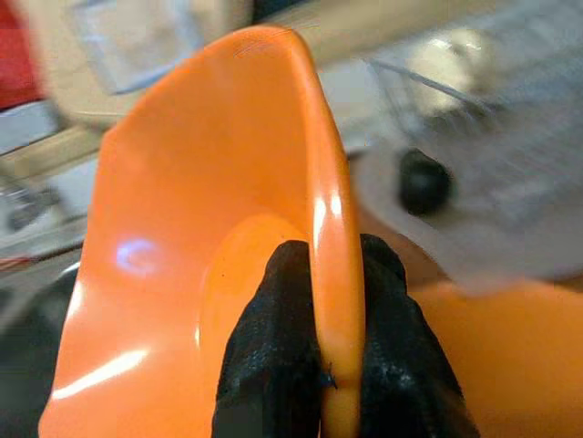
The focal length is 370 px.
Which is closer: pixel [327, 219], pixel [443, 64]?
Pixel [327, 219]
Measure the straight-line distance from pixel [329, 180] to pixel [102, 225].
175 millimetres
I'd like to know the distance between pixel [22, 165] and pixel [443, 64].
616 millimetres
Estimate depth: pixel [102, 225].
200 millimetres
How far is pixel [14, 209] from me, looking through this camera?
525 millimetres
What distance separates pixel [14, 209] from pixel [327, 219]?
615 millimetres
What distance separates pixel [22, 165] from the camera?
574 millimetres
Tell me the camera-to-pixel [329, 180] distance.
65 millimetres
